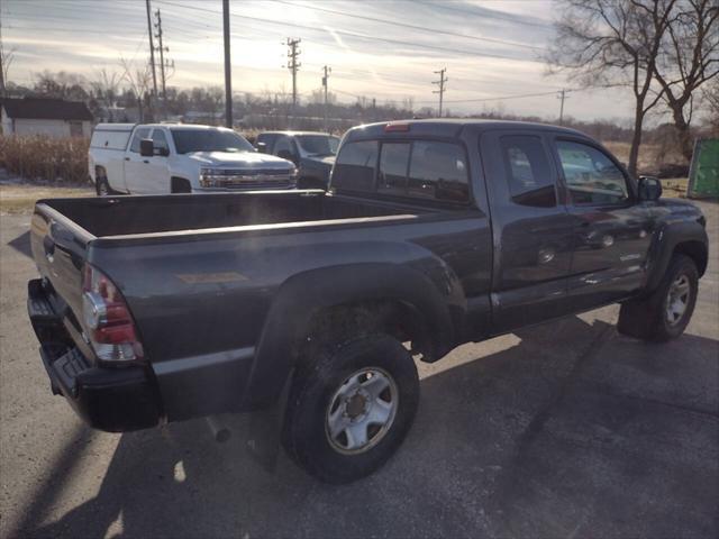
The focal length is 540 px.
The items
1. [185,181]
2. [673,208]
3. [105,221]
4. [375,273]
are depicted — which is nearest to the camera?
[375,273]

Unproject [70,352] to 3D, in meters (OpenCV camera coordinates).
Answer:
(-1.42, 0.41, 2.68)

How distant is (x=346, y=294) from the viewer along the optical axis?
2.69 m

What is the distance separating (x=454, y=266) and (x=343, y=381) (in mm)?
964

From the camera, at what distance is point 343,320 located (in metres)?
2.98

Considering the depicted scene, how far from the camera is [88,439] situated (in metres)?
3.30

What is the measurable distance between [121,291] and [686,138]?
31.9 m

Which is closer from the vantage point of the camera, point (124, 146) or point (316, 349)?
point (316, 349)

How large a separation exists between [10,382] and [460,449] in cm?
322

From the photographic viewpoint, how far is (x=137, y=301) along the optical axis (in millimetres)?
2186

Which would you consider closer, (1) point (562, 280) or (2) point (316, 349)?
(2) point (316, 349)

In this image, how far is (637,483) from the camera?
300 centimetres

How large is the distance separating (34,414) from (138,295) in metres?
2.00

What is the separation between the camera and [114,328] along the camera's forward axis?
2184mm

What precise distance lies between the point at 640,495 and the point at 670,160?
3192 centimetres

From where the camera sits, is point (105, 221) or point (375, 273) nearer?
point (375, 273)

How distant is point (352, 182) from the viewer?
4.46 m

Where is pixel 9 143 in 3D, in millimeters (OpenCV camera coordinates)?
(-14219, -5135, 22125)

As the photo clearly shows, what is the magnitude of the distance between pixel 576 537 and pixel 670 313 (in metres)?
3.21

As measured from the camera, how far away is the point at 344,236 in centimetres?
272

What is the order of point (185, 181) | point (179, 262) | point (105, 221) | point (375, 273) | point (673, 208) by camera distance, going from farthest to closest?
point (185, 181), point (673, 208), point (105, 221), point (375, 273), point (179, 262)

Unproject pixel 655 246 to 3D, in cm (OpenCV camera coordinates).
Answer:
(251, -20, 462)

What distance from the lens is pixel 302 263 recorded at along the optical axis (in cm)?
256
